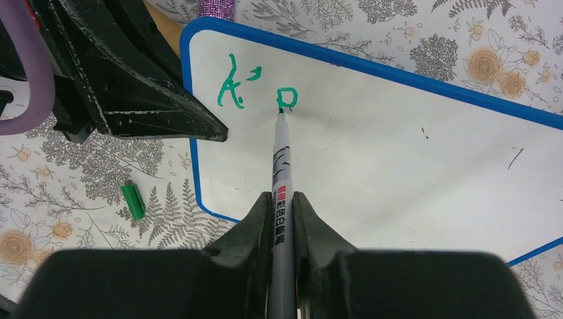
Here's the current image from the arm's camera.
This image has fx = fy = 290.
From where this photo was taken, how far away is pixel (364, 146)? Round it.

19 cm

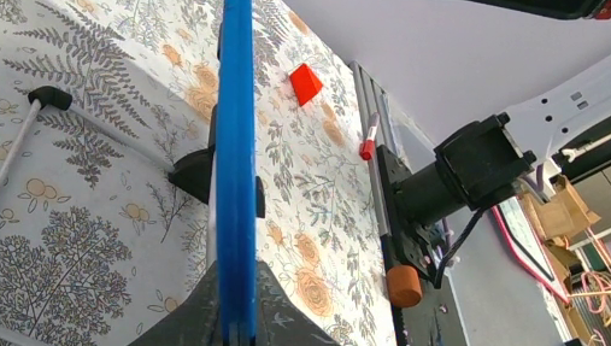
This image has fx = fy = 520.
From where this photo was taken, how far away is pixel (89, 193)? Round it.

28 cm

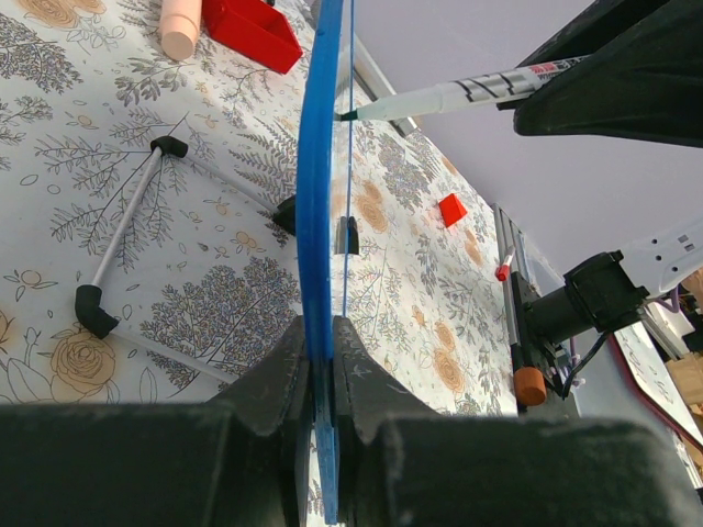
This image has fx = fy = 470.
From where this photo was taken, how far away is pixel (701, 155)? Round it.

79 cm

